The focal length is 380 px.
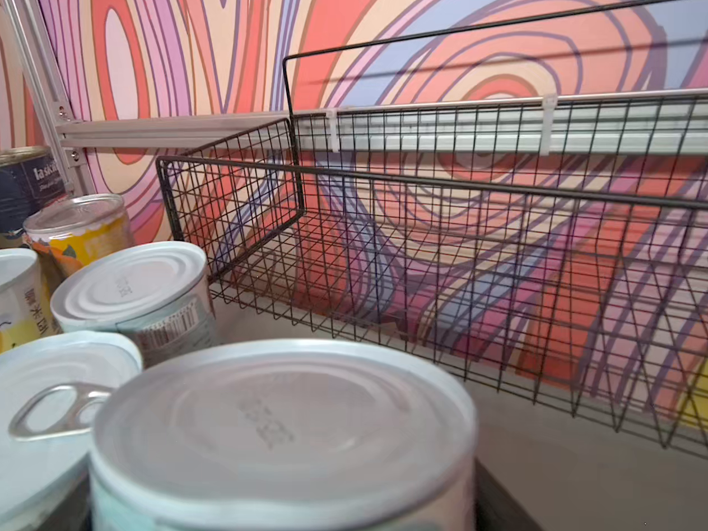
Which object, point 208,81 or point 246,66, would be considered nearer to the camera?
point 246,66

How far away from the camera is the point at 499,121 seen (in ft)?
0.865

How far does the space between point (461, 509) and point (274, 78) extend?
0.380m

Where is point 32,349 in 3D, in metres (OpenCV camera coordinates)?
(-0.122, 0.030, 0.126)

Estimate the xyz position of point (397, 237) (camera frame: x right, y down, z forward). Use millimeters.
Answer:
(39, -27, 383)

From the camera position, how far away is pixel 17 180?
0.250 m

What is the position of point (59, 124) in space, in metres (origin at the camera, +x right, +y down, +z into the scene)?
(-0.435, -0.196, 0.482)

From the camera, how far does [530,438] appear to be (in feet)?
0.560

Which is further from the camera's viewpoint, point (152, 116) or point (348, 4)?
point (152, 116)

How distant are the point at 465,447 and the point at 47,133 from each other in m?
0.674

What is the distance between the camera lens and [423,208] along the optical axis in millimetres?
360

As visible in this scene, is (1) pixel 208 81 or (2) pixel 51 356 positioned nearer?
(2) pixel 51 356

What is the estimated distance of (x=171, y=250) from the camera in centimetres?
19.8

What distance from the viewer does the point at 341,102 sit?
0.351 metres

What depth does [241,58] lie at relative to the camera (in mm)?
371

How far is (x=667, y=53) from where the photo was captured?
0.860ft

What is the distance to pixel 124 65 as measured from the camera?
0.431 meters

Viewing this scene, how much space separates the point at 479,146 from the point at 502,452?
185 mm

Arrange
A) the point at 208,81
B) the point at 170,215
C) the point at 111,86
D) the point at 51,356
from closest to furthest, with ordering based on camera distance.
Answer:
the point at 51,356
the point at 170,215
the point at 208,81
the point at 111,86

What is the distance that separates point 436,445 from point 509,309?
30.6 centimetres

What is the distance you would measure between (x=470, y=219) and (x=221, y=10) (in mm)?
314

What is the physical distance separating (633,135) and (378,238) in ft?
0.675

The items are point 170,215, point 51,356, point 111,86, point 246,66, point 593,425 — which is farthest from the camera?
point 111,86
